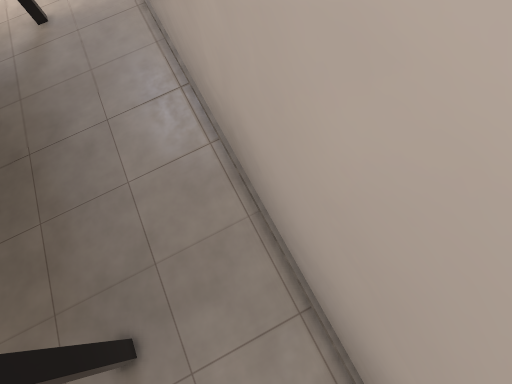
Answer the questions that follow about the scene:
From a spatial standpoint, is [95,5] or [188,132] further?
[95,5]

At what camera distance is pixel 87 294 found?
796mm

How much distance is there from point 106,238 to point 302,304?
1.996 ft

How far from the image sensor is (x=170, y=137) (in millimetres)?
993

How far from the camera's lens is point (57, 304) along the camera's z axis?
0.79 m

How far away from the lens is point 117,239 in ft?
2.81

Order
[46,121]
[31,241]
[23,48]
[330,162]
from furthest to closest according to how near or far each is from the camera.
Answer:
[23,48]
[46,121]
[31,241]
[330,162]

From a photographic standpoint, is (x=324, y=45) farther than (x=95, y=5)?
No

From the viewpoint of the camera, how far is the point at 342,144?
7.16 inches

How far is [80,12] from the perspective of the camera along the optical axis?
1.36 m

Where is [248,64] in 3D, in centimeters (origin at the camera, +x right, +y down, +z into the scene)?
(-0.8, -13.2, 29.2)

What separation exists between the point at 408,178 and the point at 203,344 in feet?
2.39

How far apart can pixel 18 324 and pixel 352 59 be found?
104.8 centimetres

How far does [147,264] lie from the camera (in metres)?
0.81

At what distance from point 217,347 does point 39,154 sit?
922 millimetres

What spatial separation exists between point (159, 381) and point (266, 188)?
545 millimetres

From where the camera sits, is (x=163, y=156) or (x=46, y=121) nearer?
(x=163, y=156)

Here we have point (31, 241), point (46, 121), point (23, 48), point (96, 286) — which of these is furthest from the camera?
point (23, 48)

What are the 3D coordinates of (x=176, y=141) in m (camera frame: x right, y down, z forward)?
(-0.277, -0.176, 0.983)

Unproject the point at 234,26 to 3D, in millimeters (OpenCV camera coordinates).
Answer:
(-21, -162, 276)

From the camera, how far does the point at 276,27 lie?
0.628ft

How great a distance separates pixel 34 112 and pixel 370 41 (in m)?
1.38

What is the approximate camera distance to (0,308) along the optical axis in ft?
2.64
